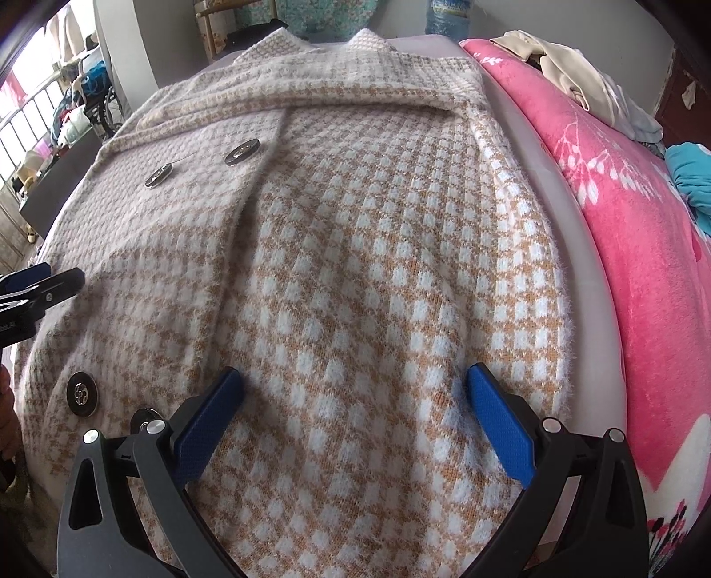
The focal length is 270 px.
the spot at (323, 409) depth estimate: 92 millimeters
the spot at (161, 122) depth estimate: 205 millimeters
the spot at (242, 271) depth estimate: 119 millimeters
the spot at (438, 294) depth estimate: 117 millimeters
